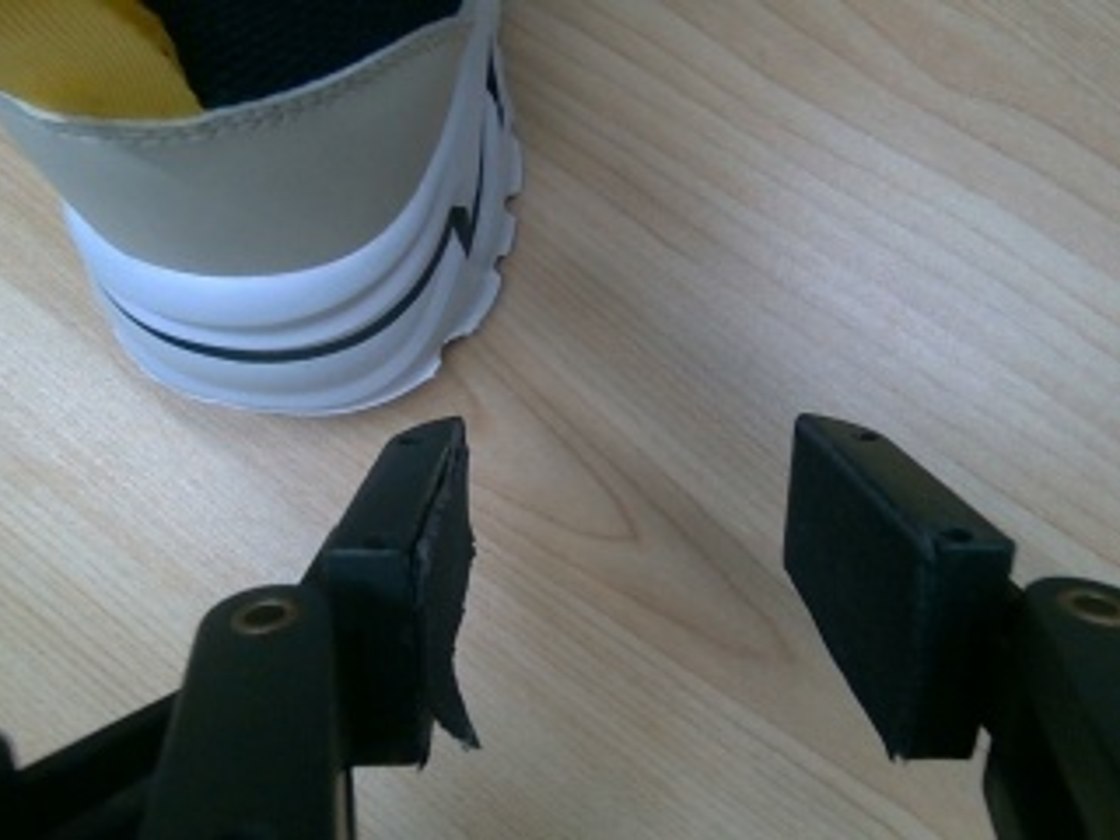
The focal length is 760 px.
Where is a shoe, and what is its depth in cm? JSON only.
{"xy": [292, 222], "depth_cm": 10.8}
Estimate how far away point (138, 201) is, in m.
0.10
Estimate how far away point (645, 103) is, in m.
0.17
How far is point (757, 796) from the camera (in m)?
0.15
